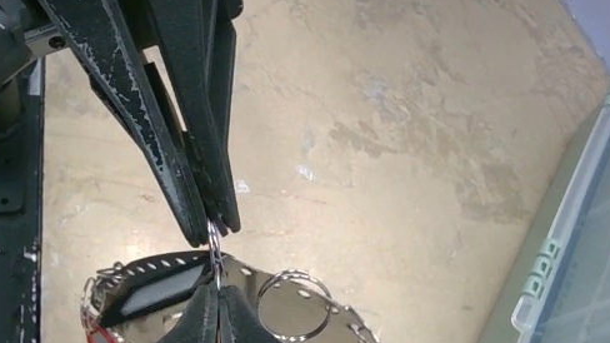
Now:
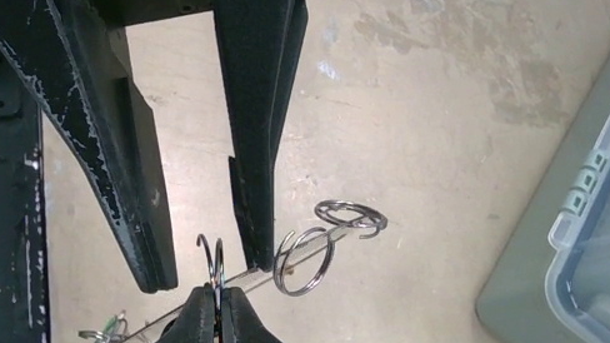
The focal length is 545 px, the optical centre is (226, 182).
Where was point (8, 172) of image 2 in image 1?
[7, 263]
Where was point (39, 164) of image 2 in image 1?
[37, 257]
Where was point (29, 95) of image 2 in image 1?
[31, 193]
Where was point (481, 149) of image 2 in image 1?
[452, 244]
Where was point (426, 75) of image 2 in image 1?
[397, 177]
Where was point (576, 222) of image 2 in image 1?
[536, 305]
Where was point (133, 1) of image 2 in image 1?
moved
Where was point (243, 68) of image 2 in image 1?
moved
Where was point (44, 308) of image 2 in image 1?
out of view
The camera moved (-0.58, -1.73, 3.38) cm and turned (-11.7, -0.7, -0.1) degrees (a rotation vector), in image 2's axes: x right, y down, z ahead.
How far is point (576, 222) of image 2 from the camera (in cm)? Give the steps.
In image 1: (536, 305)
Lens distortion: small
Without the rotation = (536, 305) rotated by (11.7, 0.7, 0.1) degrees = (537, 193)
Shift in x = 537 − 576 = -39 px
Pixels from centre = 537 − 226 = 311 px
Depth = (focal length × move right − pixels from centre × move ahead) / shift = (545 × (-0.58) − 311 × 3.38) / (-39) = (-316.1 − 1051.18) / (-39) = -1367.28 / (-39) = 35.1 cm
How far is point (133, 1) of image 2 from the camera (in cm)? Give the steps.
In image 1: it moved, so can't triangulate
Depth by eye ≈ 15.1 cm
